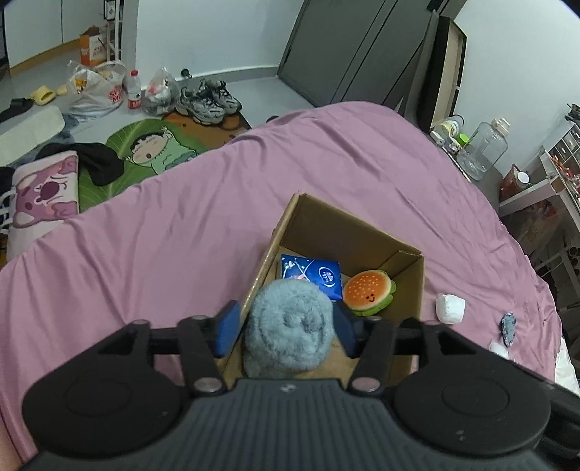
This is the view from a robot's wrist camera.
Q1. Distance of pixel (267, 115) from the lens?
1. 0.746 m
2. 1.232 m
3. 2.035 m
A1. 2

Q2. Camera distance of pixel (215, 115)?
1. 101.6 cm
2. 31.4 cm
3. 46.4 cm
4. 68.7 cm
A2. 1

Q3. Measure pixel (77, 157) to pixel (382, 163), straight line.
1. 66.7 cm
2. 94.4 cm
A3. 2

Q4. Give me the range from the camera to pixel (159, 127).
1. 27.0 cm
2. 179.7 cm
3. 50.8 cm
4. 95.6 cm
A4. 4

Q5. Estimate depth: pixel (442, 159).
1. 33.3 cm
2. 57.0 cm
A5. 2

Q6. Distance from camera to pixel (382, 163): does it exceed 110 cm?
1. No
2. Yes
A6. 1

